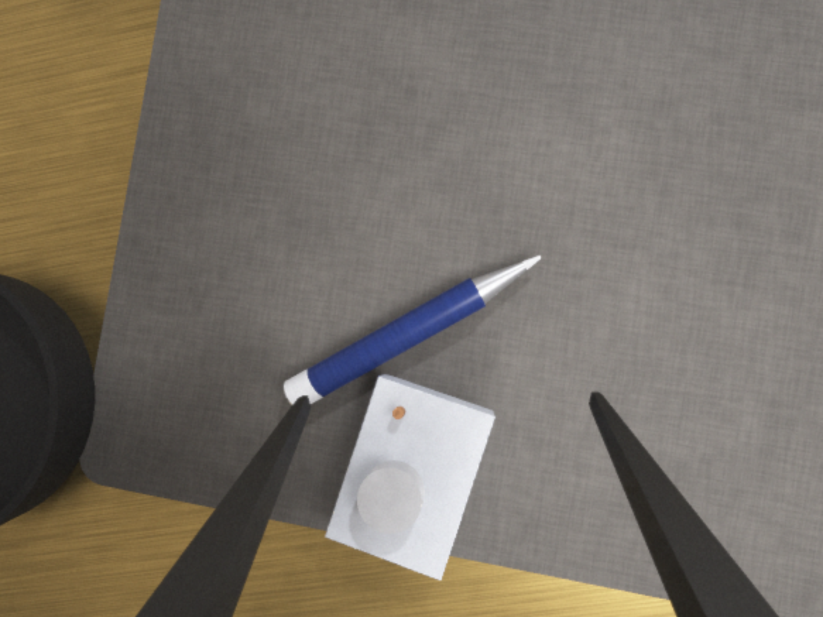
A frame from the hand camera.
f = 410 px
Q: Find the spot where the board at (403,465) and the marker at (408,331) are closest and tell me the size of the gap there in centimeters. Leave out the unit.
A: 0.5
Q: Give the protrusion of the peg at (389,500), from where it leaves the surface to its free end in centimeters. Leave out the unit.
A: 1.1
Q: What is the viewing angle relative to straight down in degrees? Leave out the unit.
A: 10
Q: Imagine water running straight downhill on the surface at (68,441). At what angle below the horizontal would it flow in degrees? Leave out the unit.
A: 83
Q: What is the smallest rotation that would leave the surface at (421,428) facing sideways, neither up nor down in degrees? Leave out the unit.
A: 90
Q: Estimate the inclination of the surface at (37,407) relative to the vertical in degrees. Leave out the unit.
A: 90
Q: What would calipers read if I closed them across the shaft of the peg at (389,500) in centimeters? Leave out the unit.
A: 2.9
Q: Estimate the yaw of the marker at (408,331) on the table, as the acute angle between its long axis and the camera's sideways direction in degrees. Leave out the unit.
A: 29
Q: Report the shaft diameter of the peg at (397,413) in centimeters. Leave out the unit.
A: 0.5
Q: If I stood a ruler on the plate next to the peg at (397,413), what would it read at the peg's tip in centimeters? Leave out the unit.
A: 0.6
